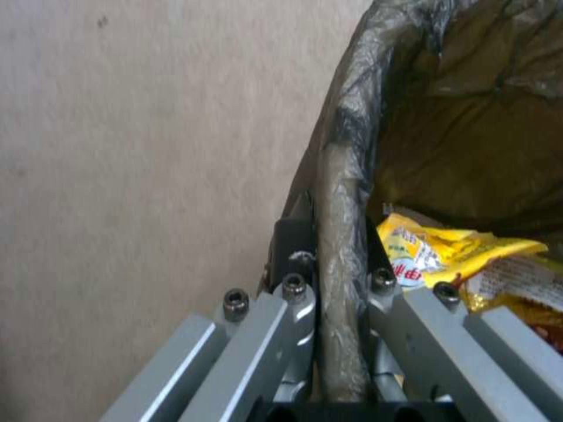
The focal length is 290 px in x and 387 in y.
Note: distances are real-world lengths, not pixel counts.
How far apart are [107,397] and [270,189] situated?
0.272 meters

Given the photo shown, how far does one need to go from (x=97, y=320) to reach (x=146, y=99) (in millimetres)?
250

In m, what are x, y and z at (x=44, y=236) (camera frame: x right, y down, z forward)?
(-0.306, 0.023, 0.364)

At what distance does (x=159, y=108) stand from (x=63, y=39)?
0.198m

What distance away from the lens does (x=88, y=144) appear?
0.407m

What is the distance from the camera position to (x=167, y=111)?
0.436 metres

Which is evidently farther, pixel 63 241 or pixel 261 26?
pixel 261 26

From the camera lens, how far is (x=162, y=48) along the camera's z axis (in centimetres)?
47.7

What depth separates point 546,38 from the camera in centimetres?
16.2

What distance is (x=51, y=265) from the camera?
355mm

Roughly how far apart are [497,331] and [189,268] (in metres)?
0.340

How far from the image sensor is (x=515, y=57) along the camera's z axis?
172mm

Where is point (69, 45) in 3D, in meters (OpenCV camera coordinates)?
(-0.348, -0.205, 0.462)

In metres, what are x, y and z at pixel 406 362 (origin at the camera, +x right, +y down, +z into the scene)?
(0.039, 0.035, 0.090)

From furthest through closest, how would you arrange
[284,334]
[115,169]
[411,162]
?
[115,169] → [411,162] → [284,334]

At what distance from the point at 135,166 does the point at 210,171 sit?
0.345 ft

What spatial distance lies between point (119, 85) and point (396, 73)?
441 mm

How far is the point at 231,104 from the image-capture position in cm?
45.1

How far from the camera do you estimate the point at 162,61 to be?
467 millimetres

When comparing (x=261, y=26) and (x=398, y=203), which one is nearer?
(x=398, y=203)

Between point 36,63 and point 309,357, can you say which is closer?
point 309,357

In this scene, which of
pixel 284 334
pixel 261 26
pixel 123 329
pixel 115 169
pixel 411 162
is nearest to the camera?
pixel 284 334

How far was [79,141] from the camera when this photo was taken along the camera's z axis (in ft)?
1.336
